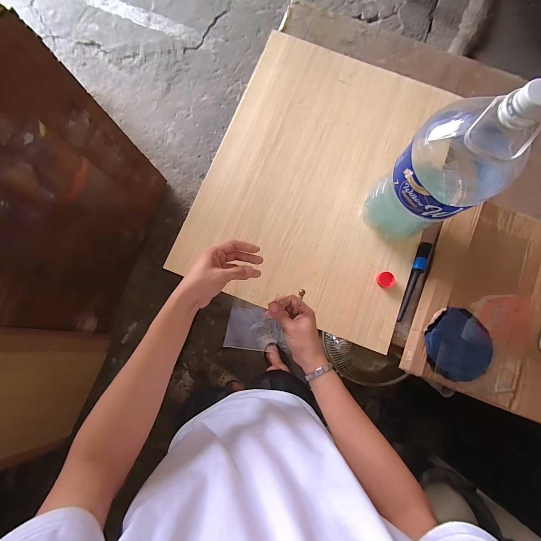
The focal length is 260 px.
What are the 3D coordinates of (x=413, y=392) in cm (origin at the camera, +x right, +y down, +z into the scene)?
(68.7, 58.9, 124.6)

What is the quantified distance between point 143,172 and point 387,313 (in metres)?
1.250

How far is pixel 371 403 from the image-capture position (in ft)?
4.363

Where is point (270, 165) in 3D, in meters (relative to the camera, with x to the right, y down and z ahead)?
(0.001, -0.292, 0.717)

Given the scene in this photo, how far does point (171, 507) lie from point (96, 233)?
119.2 centimetres

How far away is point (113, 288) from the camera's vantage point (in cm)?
129.2

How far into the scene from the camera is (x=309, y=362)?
0.434m

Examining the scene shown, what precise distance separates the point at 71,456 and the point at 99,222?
1.095 metres

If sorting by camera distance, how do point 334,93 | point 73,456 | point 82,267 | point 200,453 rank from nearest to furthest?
point 73,456, point 200,453, point 334,93, point 82,267

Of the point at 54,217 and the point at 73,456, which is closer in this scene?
the point at 73,456

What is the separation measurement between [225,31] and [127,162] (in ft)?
4.052

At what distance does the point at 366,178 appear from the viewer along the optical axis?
72.0 centimetres

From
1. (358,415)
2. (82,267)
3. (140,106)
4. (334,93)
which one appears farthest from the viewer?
(140,106)

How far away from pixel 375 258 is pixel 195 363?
3.427ft

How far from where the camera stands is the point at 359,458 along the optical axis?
38.1 centimetres

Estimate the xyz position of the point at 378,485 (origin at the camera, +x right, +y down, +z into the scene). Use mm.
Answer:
(150, 298, 359)

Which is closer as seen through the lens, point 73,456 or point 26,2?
point 73,456

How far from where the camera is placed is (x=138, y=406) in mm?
342

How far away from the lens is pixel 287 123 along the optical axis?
2.400 feet

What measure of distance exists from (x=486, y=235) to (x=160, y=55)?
1990mm

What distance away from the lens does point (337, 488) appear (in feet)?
0.914

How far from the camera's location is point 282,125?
730 mm

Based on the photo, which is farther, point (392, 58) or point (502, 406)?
point (392, 58)
